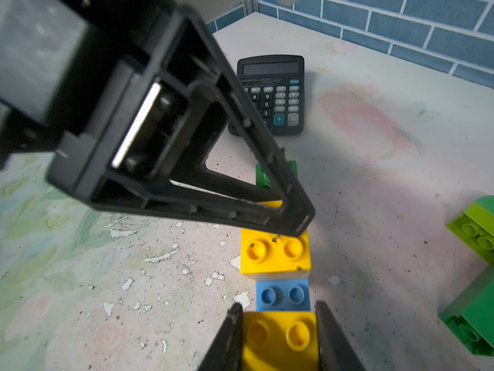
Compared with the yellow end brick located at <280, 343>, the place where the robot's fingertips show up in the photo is higher.
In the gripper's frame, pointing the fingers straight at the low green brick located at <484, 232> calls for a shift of 20.2 centimetres to the right and 3.5 centimetres down.
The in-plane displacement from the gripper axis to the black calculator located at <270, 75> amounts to 1.1 centimetres to the left and 9.6 centimetres up.
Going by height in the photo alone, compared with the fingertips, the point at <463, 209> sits higher.
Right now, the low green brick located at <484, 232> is 23.0 centimetres from the gripper tips.
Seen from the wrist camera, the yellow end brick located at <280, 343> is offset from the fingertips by 0.2 centimetres to the right.
